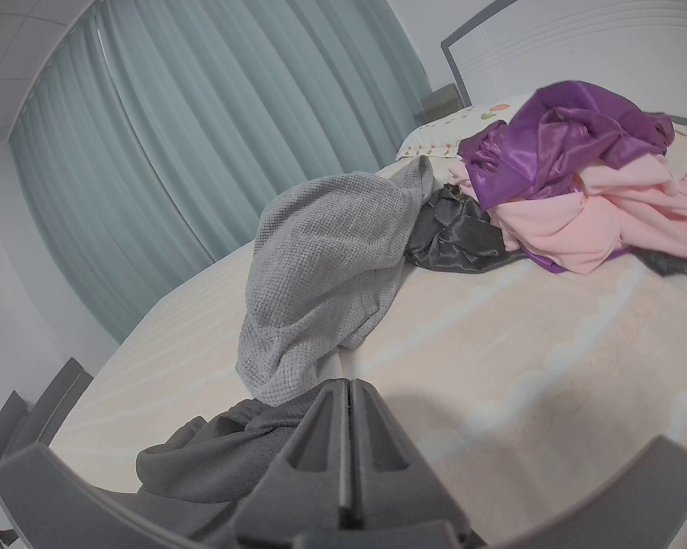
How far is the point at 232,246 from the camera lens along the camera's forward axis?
4.383ft

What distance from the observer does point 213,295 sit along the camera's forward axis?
0.54m

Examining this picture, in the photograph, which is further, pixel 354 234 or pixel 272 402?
pixel 354 234

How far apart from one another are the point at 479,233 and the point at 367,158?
1.21 m

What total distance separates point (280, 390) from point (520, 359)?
141 millimetres

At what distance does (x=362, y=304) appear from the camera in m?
0.19

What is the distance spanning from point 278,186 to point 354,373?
1.27 m

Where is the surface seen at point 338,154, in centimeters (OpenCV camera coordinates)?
(-2.8, -68.1, 118.6)

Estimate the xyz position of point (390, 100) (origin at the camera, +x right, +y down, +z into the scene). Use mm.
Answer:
(278, -1023, 1099)

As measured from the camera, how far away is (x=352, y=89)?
3.388 ft

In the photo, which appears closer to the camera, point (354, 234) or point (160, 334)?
point (354, 234)

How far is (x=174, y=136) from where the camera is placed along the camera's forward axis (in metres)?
0.99

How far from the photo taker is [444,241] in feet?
0.68

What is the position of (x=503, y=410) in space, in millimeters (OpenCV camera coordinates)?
(82, 71, 90)

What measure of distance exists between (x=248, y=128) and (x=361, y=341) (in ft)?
4.40

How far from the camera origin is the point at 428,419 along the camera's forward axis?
0.355ft

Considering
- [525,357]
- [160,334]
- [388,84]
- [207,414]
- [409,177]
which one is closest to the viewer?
[525,357]

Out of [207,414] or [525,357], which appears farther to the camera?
[207,414]

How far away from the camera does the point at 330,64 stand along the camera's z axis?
94.8 centimetres

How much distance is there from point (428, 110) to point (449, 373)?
140.3 centimetres

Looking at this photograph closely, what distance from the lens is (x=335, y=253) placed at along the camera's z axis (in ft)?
0.57

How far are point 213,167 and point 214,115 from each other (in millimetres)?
303

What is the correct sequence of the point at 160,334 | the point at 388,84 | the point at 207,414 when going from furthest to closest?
1. the point at 388,84
2. the point at 160,334
3. the point at 207,414
